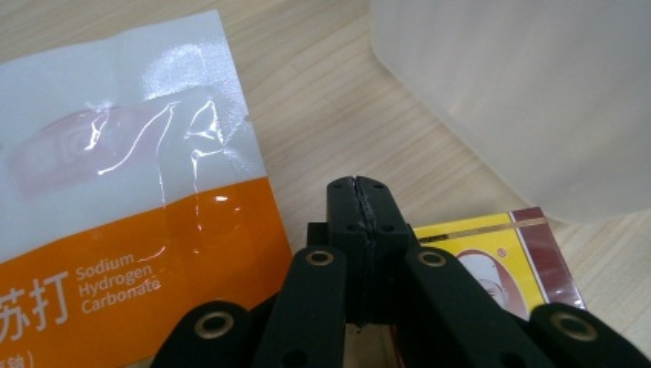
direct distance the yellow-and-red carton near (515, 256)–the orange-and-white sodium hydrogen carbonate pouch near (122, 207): 0.120 metres
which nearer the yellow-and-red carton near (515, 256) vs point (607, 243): the yellow-and-red carton near (515, 256)
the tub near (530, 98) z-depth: 0.104 metres
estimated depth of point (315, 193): 0.142 metres
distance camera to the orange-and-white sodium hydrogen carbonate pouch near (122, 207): 0.094 metres
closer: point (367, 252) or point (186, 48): point (367, 252)
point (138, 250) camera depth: 0.092 metres
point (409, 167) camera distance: 0.146 metres
